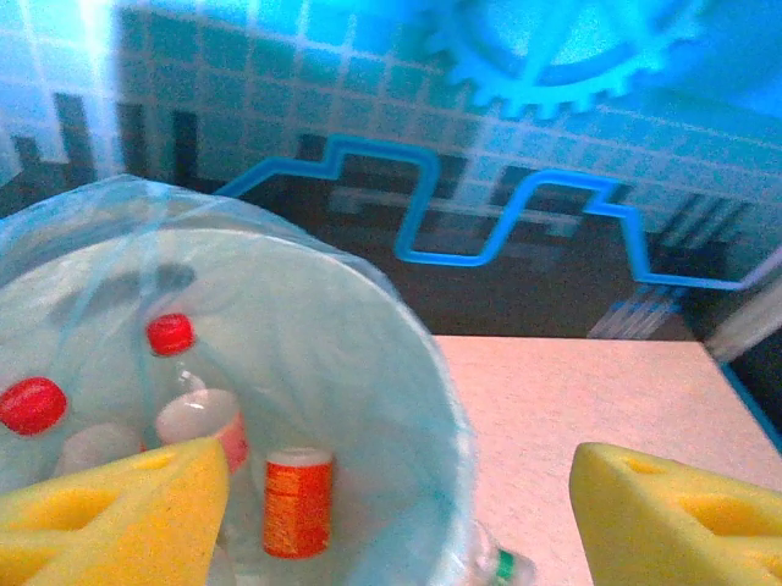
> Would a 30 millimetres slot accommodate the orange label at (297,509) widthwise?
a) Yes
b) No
b
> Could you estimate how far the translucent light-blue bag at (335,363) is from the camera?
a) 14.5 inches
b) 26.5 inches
a
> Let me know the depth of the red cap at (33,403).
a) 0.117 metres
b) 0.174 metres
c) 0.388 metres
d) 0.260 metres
d
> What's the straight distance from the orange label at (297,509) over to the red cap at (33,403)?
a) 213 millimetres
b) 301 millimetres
a
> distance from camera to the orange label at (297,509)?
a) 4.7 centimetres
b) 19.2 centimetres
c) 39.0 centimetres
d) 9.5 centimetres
c
